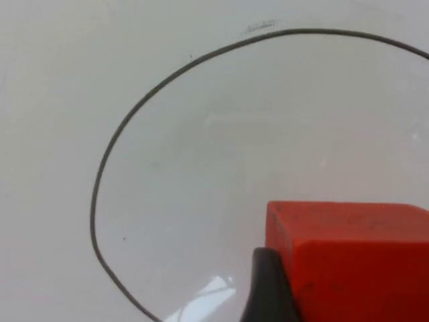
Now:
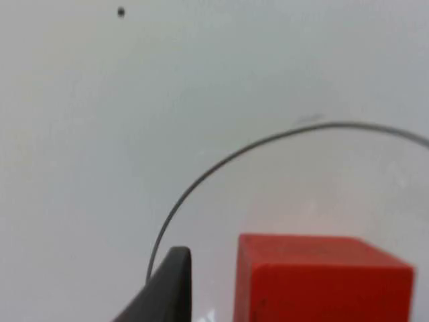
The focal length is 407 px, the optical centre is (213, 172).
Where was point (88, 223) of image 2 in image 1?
[18, 158]
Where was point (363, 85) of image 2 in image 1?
out of view
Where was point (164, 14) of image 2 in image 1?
out of view
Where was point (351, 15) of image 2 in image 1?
out of view
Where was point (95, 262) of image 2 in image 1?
[30, 201]
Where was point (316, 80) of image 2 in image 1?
out of view
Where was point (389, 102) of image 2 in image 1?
out of view
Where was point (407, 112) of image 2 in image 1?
out of view
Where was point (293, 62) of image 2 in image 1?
out of view
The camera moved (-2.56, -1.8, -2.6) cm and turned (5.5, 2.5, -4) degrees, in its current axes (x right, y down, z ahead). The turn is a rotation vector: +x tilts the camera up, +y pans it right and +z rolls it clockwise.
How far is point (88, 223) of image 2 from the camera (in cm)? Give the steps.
Same point in image 1: (18, 158)
Lens distortion: small
Without the rotation = (18, 158) rotated by (-5.5, -2.5, 4) degrees = (-4, 183)
Shift in x = -4 - 88 = -92 px
Pixels from centre = -4 - 213 = -217 px
Depth = (focal length × move right - pixels from centre × move ahead) / shift = (407 × (-2.56) - (-217) × (-2.6)) / (-92) = (-1041.92 - 564.2) / (-92) = -1606.12 / (-92) = 17.5 cm
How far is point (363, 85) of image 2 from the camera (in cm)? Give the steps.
Same point in image 1: out of view, so can't triangulate
Depth by eye ≈ 17.1 cm
